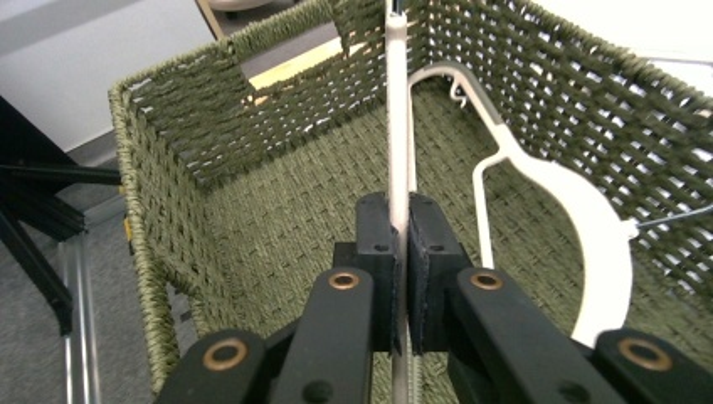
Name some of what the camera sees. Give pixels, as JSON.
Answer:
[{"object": "white hanger", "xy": [396, 127]}]

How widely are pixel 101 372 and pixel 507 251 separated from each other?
3.472 feet

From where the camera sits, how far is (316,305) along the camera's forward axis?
2.56 inches

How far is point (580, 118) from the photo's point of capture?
222mm

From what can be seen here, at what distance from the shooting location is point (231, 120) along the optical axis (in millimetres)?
295

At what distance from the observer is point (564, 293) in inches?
9.14

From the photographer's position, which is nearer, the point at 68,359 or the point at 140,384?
the point at 140,384

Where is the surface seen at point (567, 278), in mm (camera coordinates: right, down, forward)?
(139, 51, 237)

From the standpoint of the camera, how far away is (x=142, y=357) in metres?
0.906

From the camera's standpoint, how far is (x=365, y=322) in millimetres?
61

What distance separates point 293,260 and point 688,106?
24.5 cm

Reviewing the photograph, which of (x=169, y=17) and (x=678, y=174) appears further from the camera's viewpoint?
(x=169, y=17)

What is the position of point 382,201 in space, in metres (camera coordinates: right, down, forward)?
(0.008, 0.000, 0.107)

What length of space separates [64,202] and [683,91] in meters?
1.424

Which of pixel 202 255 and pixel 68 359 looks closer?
pixel 202 255

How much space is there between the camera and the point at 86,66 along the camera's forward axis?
1.123m

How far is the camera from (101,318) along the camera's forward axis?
3.224 feet

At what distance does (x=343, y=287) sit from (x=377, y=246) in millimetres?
15
